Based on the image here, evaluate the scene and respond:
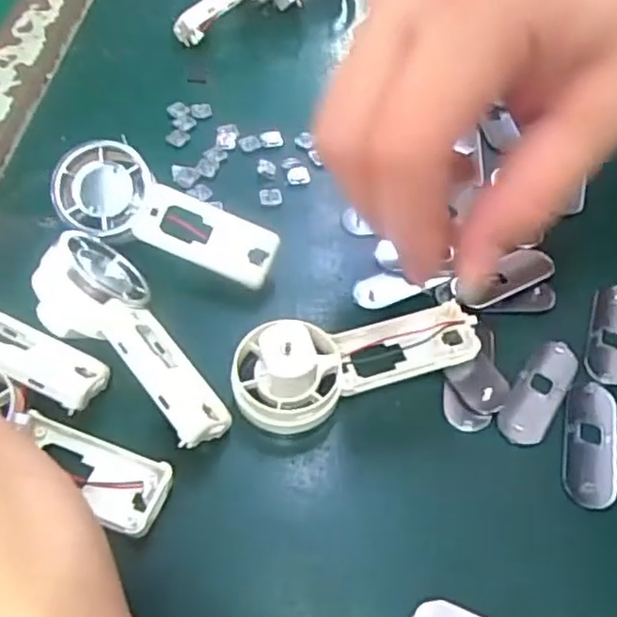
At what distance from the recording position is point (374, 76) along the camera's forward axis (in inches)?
7.52

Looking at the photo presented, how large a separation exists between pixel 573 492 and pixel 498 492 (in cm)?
2.7

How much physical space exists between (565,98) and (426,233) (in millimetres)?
56

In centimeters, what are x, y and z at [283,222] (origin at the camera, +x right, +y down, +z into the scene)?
(-1.1, -4.0, 30.1)

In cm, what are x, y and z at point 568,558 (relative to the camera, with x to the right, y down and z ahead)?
(8.7, 8.4, 22.0)

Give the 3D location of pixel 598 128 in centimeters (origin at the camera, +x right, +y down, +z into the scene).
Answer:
(8.6, -5.3, 19.3)

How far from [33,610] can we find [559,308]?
0.737 ft

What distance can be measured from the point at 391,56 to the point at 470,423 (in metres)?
0.135

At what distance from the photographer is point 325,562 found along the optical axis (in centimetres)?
21.5

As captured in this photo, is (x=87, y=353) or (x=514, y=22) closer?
(x=514, y=22)

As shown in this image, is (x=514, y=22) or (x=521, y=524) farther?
(x=521, y=524)

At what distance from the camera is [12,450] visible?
0.170 m

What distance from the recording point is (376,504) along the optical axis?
0.747ft

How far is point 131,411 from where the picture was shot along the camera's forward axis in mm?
241

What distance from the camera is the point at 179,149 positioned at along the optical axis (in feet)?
1.067

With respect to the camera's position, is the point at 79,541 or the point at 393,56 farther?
the point at 393,56

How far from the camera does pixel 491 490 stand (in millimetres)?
233

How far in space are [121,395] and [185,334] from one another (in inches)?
1.30

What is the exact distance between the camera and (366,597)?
0.684 feet

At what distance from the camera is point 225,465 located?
0.754 feet

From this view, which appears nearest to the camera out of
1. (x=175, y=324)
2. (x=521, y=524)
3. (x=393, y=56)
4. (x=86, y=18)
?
(x=393, y=56)

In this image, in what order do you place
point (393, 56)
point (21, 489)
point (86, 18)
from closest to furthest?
point (21, 489) < point (393, 56) < point (86, 18)

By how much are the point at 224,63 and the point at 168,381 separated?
0.715 ft
